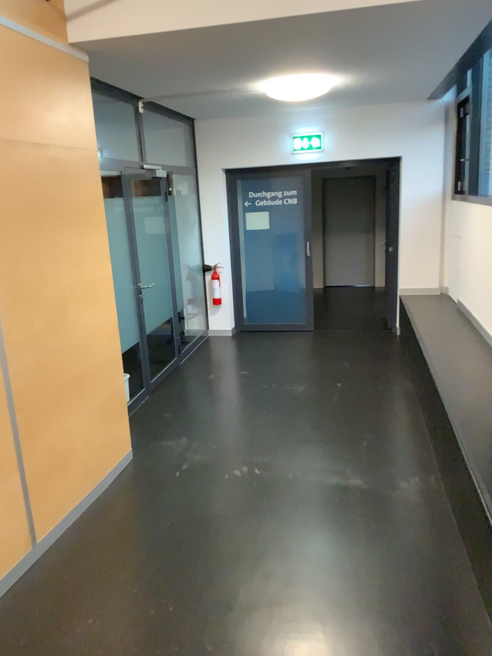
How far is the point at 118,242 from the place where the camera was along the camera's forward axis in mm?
4508

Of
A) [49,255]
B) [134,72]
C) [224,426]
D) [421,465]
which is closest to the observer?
[49,255]

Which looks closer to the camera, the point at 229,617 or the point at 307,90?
the point at 229,617

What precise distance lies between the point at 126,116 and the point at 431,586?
407 centimetres

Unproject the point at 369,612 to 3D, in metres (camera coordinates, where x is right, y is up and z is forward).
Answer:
(0.49, -1.14, 2.20)

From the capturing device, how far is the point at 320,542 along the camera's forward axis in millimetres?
2710

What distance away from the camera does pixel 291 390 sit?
490cm

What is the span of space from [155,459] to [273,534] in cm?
122

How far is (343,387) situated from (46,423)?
9.32ft

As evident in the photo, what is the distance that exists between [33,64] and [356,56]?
80.3 inches

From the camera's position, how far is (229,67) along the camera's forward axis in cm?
358

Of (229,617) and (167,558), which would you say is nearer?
(229,617)

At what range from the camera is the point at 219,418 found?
4364 mm

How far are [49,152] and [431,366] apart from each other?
9.28 ft

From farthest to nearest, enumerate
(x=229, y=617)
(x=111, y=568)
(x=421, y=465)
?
(x=421, y=465)
(x=111, y=568)
(x=229, y=617)

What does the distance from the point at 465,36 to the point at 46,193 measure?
2.58 meters

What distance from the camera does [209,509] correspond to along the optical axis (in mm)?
3068

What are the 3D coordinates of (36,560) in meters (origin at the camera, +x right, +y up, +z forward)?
(-0.99, -1.10, 2.60)

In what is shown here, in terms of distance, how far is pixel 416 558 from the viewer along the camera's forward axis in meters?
2.56

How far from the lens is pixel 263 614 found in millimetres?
2205

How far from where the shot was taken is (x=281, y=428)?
13.5 feet

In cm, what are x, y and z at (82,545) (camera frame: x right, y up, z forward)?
(-82, -109, 275)

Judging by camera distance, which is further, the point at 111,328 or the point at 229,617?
the point at 111,328
